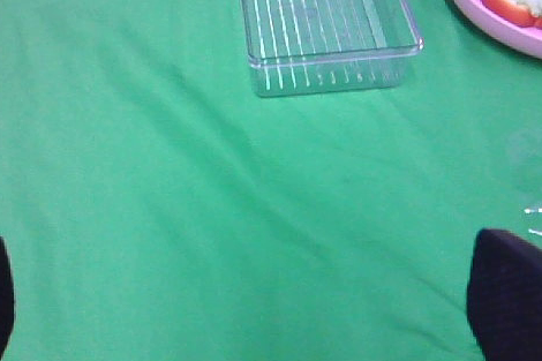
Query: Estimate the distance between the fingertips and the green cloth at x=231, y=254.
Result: about 271 millimeters
